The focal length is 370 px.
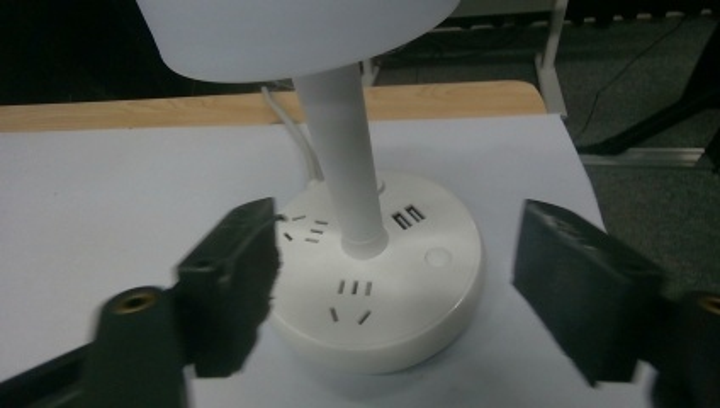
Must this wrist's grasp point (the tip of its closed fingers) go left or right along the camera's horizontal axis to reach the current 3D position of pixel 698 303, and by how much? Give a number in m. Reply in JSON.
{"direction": "right", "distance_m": 0.046}

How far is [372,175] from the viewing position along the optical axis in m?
0.158

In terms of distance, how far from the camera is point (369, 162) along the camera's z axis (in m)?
0.152

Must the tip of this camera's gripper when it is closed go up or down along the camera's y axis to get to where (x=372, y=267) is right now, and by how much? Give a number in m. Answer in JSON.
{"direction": "down", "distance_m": 0.025}

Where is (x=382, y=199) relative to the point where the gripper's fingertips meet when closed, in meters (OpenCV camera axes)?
(0.005, -0.009, 0.100)

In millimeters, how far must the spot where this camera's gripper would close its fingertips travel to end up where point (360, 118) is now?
46

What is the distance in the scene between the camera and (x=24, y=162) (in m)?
0.361

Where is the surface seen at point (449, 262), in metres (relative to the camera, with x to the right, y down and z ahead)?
(0.043, 0.028, 0.177)

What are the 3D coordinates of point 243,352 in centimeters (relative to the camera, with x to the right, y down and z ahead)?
(-2.4, 3.0, 7.5)

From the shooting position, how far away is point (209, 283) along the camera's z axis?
0.066 m

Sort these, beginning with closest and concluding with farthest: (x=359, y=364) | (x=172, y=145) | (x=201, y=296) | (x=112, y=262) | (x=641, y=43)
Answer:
(x=201, y=296) < (x=359, y=364) < (x=112, y=262) < (x=172, y=145) < (x=641, y=43)

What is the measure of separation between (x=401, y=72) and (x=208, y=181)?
156.2 cm

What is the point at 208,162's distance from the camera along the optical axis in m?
0.316

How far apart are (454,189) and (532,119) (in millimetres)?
107

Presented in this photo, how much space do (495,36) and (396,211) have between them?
1.900 m

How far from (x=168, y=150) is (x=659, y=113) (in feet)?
4.412

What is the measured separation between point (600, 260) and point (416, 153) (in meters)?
0.222

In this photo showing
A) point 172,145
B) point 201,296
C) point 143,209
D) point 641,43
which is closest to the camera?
point 201,296

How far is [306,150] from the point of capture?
30.7 cm

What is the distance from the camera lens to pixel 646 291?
64 mm

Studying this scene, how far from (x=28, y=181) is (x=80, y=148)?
0.051 metres

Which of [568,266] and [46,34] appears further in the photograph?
[46,34]

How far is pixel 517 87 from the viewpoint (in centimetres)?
37.9

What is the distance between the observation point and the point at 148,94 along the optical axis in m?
1.468

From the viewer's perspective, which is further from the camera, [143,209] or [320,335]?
[143,209]

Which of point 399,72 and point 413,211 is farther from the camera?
point 399,72

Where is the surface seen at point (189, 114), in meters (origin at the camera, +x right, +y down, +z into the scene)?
(-0.196, -0.102, 0.424)
